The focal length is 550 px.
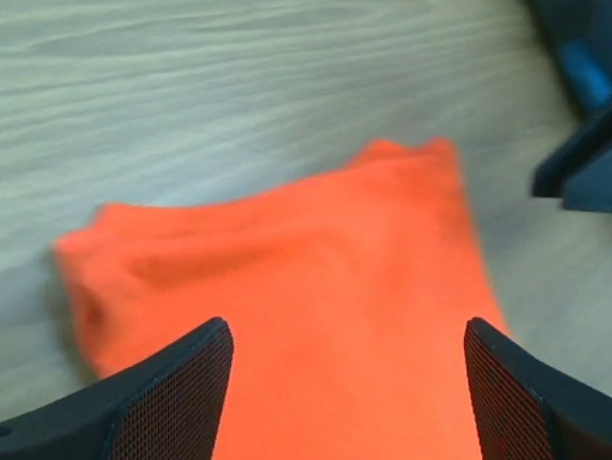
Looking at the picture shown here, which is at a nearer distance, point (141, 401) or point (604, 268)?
point (141, 401)

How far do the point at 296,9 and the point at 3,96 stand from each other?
0.563 feet

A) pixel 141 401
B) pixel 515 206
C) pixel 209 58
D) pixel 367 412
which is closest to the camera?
pixel 141 401

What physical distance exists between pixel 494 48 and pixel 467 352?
1.208 ft

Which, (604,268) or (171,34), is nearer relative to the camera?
(171,34)

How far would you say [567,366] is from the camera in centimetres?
39.6

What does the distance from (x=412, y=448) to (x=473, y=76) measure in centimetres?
27.8

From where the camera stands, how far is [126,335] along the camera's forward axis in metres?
0.235

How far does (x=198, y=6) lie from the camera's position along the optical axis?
305 millimetres

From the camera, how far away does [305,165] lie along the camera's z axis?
0.314 meters

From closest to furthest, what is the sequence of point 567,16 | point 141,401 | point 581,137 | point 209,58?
1. point 141,401
2. point 581,137
3. point 209,58
4. point 567,16

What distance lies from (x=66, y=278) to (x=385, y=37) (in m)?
0.254

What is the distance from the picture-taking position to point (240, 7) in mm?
319

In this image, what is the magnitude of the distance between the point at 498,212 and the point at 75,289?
28.7 centimetres

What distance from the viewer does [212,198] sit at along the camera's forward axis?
28.1 cm

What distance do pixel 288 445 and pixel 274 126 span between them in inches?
6.57

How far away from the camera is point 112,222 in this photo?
0.252 m

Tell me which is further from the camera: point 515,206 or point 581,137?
point 515,206

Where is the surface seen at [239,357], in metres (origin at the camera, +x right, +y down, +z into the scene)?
(-0.029, 0.057, 0.247)

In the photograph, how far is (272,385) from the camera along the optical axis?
9.86 inches

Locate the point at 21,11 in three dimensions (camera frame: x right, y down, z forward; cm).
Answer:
(-12.2, -9.4, 25.7)

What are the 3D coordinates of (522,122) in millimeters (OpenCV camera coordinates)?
(176, -88, 438)

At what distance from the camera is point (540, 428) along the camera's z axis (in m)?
0.079
